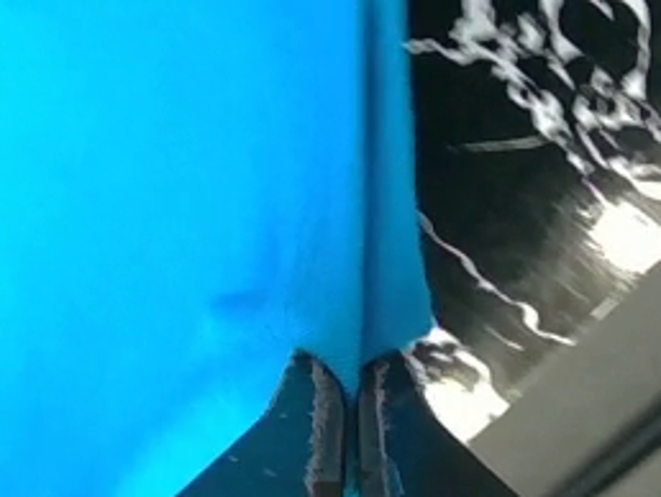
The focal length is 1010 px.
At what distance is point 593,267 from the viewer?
0.306 m

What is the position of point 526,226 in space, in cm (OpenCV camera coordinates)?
(6.1, -0.7, 31.1)

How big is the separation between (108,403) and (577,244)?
0.220 m

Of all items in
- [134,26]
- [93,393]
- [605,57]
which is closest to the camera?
[605,57]

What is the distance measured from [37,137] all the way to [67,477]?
0.161 meters

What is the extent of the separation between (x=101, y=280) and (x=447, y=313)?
0.484ft

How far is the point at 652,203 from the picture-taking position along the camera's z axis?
0.950 ft

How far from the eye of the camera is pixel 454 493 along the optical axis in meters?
0.088

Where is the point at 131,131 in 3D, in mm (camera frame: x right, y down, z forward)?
(-72, -43, 369)

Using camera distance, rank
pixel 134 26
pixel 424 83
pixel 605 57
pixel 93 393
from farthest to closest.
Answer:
pixel 93 393 → pixel 134 26 → pixel 424 83 → pixel 605 57

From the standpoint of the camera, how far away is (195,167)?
1.184ft

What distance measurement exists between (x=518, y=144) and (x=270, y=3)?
0.300ft

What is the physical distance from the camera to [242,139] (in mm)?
347

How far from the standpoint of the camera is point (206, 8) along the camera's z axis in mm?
334

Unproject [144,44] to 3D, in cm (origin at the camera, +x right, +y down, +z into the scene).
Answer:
(-6.5, -7.1, 35.2)

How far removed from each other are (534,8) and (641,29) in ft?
0.101

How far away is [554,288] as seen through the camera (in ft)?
1.034

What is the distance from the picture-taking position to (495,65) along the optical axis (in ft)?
0.971

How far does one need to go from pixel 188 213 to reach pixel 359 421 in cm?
26.7

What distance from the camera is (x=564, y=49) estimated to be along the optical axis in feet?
0.933

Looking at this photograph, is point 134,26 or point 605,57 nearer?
point 605,57

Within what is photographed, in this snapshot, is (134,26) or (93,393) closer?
(134,26)
